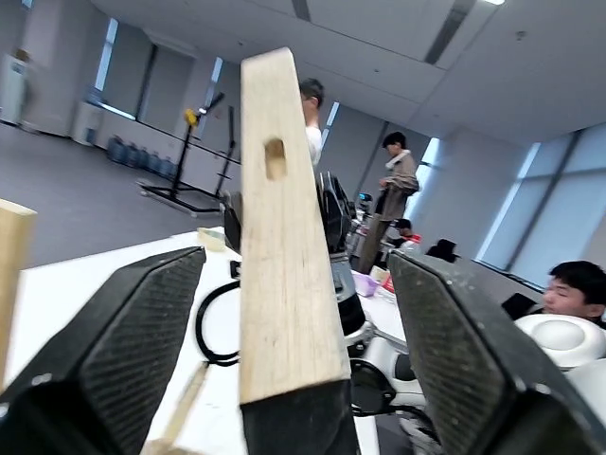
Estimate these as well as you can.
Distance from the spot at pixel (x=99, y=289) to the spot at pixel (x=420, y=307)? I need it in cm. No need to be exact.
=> approximately 8 cm
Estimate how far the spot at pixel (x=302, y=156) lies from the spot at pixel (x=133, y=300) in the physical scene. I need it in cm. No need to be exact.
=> approximately 10 cm
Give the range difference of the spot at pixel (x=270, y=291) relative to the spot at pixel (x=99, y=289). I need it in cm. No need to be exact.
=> approximately 4 cm
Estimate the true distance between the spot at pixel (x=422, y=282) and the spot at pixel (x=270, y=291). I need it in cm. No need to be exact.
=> approximately 5 cm
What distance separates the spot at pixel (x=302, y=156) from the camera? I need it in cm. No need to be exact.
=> approximately 14 cm
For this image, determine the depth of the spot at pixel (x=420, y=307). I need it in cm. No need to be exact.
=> approximately 8 cm
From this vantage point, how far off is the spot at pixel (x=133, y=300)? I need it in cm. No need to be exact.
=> approximately 6 cm
